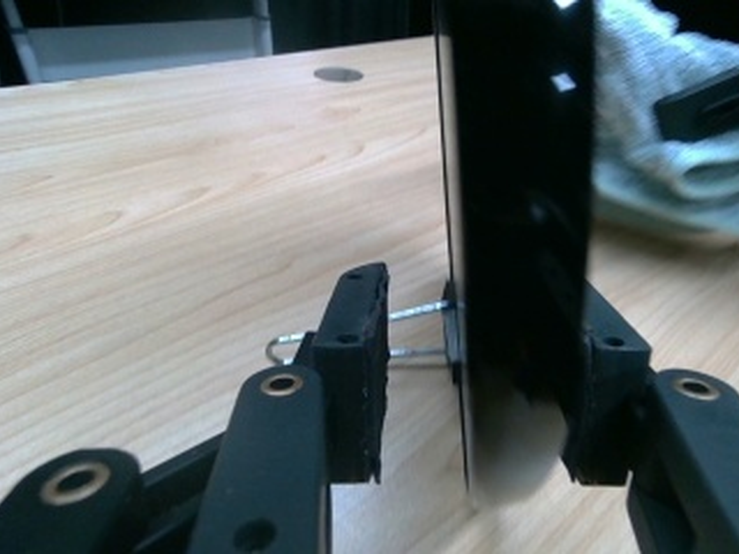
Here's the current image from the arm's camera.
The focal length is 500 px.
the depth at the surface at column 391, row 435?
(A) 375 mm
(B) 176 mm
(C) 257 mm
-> (B)
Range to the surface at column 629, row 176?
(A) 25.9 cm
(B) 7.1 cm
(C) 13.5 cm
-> (A)
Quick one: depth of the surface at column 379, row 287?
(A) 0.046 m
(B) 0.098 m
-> (B)
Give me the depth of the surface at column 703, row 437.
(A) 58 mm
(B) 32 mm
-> (A)
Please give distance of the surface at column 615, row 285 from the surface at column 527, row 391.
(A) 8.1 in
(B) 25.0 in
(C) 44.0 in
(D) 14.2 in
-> (A)
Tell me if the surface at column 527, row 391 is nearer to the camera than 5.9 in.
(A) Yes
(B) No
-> (A)
